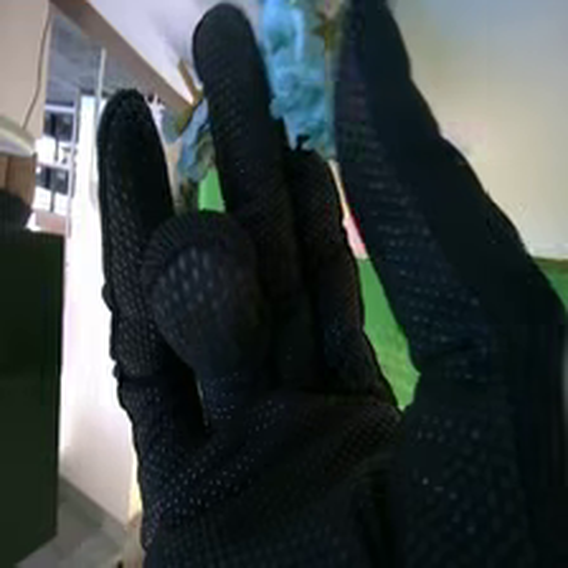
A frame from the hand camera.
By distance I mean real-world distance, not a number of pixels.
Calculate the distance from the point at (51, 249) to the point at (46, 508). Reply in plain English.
The Euclidean distance from the point at (51, 249) to the point at (46, 508) measures 30.3 cm.
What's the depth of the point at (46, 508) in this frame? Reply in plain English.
The estimated depth of the point at (46, 508) from the camera is 58.9 cm.
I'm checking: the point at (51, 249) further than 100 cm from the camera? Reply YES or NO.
NO
